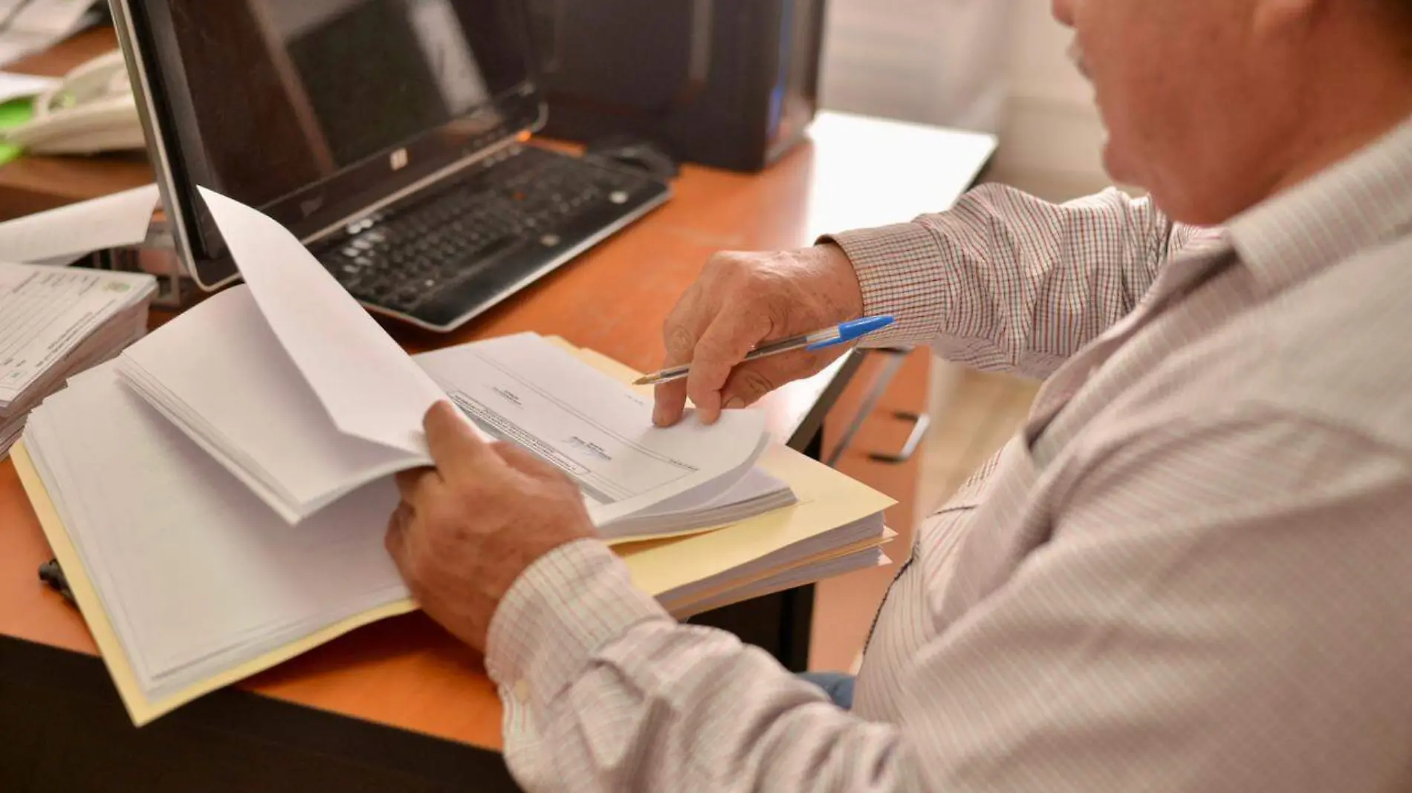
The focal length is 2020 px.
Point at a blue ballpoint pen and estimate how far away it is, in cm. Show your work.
Location: (785, 344)
Endpoints: (633, 384), (889, 319)
Span in pixels = √((889 − 633)² + (384 − 319)²) = 264 px
Physical span ≈ 14.3 cm
Distance = focal length × physical span / span in pixels = 2020 × 14.3 / 264 = 109.4 cm
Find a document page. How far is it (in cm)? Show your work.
Location: (593, 424)
Endpoints: (418, 356), (737, 480)
Span in pixels = √((737 − 418)² + (480 − 356)²) = 342 px
Physical span ≈ 17.5 cm
Distance = focal length × physical span / span in pixels = 2020 × 17.5 / 342 = 103.4 cm
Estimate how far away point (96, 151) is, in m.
1.328
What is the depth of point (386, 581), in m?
0.922
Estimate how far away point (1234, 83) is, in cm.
85.0
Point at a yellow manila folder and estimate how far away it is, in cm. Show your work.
Location: (640, 559)
Endpoints: (89, 615), (887, 503)
Span in pixels = √((887 − 89)² + (615 − 503)²) = 806 px
Physical span ≈ 38.3 cm
Distance = focal length × physical span / span in pixels = 2020 × 38.3 / 806 = 96.0 cm
